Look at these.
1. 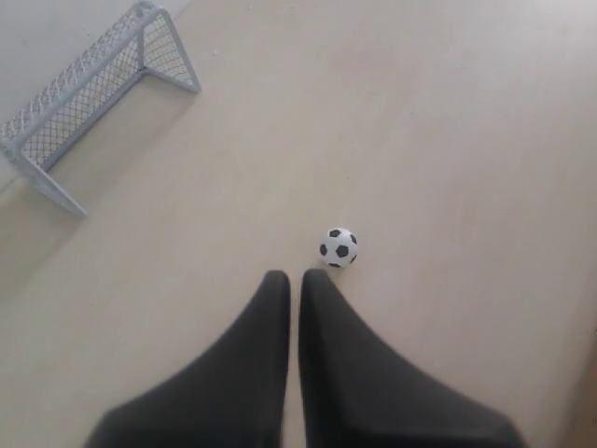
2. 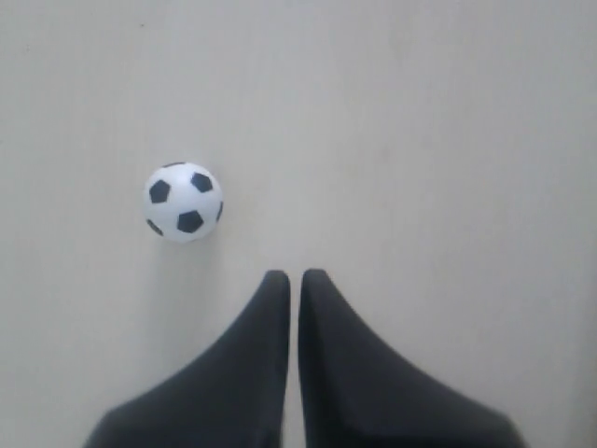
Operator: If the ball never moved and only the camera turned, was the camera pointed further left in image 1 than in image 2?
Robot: Yes.
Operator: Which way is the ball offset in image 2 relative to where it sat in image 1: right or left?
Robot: Left.
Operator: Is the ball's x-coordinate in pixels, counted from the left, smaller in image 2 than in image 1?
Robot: Yes.
